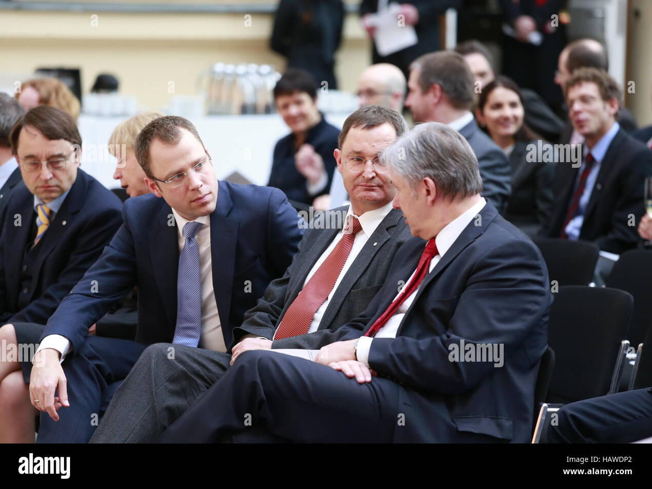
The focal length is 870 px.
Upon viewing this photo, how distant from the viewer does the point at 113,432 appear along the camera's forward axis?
8.37ft

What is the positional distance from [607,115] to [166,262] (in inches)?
95.5

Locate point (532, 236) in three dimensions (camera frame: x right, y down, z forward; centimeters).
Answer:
(105, -4, 445)

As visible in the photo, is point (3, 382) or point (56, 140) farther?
point (56, 140)

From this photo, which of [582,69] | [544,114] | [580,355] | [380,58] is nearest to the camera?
[580,355]

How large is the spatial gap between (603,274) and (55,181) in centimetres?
234

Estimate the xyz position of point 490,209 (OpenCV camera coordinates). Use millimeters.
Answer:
(465, -98, 2469)

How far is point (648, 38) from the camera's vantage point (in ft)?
23.3

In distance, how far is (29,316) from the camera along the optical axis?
10.6ft

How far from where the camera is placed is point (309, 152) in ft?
16.4

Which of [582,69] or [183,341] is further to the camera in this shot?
[582,69]

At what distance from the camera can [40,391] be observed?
264cm

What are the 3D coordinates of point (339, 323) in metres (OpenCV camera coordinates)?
(0.04, 0.25, 2.74)

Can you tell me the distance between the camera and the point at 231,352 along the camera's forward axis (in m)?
2.82

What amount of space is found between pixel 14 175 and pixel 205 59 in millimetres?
4229

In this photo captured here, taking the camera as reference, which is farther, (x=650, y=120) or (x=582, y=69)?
(x=650, y=120)

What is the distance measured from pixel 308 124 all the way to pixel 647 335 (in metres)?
2.83

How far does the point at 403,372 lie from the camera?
7.50ft

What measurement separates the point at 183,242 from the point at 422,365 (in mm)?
1108

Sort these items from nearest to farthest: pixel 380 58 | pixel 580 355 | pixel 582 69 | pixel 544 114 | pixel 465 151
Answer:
pixel 465 151 < pixel 580 355 < pixel 582 69 < pixel 544 114 < pixel 380 58

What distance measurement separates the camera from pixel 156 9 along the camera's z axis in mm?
7702

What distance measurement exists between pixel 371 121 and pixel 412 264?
20.4 inches

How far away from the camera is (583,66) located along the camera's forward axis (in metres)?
5.28
